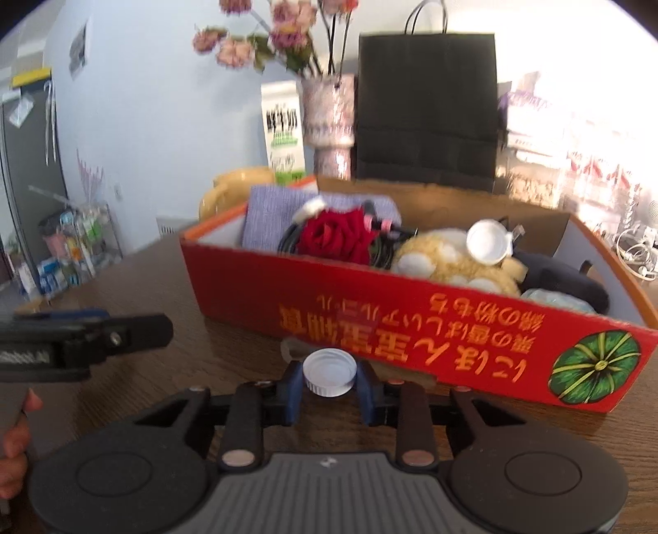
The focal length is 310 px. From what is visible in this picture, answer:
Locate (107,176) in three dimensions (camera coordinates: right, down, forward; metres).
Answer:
(-1.180, -0.641, 1.216)

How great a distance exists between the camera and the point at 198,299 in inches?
9.17

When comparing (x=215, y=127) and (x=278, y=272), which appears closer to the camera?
(x=278, y=272)

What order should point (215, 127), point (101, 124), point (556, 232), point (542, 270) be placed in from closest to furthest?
point (542, 270) → point (556, 232) → point (215, 127) → point (101, 124)

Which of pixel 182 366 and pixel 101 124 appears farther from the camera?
pixel 101 124

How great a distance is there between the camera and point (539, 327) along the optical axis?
12.3cm

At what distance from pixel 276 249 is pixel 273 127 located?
38.3 centimetres

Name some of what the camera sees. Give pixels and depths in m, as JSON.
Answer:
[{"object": "red box", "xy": [411, 325], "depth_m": 0.157}, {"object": "white cap", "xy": [330, 372], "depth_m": 0.136}, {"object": "tabletop", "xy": [206, 341], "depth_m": 0.218}]

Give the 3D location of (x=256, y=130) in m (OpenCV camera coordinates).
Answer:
(-0.199, -0.449, 0.721)

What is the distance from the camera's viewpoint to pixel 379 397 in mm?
94

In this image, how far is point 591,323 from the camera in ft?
0.356

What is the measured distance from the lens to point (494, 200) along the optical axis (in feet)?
0.960

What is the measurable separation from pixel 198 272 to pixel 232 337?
0.055 m

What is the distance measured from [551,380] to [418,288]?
0.320 ft

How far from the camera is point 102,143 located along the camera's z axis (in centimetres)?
111.5

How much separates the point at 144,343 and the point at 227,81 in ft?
2.813

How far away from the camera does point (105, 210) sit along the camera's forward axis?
1328 millimetres

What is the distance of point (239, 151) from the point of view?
78.0cm
